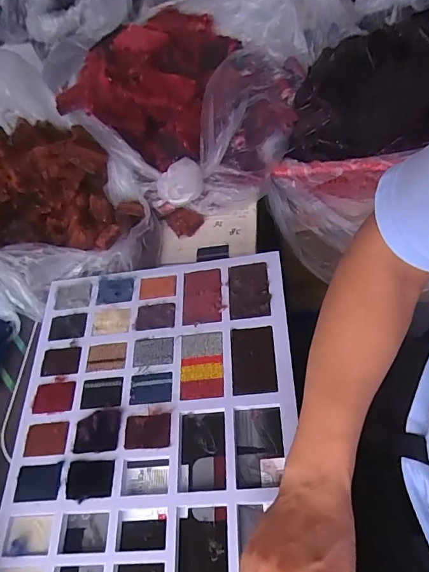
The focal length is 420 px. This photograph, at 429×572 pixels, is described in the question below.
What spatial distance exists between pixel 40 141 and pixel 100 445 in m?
0.526

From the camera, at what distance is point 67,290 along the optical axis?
63.3 centimetres

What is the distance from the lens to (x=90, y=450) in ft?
1.620

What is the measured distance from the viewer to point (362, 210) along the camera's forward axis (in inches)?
33.16

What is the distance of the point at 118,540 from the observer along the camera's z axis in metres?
0.438

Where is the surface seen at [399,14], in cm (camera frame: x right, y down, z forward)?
(39.7, -58.0, 91.9)

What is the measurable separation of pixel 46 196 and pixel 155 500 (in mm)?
498

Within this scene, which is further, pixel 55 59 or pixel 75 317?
pixel 55 59

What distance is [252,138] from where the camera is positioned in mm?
775

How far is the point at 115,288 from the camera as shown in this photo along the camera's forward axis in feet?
2.032

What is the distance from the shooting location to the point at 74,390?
0.547 m

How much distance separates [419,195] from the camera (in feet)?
1.064

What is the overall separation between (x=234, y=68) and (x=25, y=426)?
668 mm

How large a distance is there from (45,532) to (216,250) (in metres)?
0.458

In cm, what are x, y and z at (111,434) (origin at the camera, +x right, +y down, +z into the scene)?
(-12.3, 17.8, 49.8)

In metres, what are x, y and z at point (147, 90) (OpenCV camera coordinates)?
(-0.114, -0.332, 0.739)

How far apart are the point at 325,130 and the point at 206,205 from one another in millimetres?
284

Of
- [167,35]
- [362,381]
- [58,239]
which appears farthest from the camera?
[167,35]

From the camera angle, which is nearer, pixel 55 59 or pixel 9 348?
pixel 9 348

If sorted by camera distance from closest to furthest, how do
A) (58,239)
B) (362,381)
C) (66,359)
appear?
1. (362,381)
2. (66,359)
3. (58,239)

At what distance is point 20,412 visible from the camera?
0.544 m

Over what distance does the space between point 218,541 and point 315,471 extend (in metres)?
0.154

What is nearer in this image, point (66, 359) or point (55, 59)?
point (66, 359)
